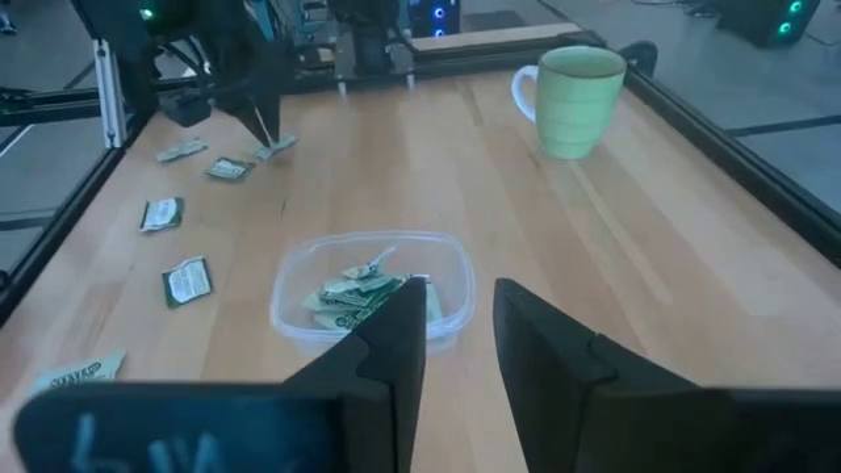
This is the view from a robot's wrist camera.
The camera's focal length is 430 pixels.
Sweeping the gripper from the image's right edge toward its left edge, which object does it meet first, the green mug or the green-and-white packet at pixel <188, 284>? the green mug
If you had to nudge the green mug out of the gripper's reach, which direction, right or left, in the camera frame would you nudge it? right
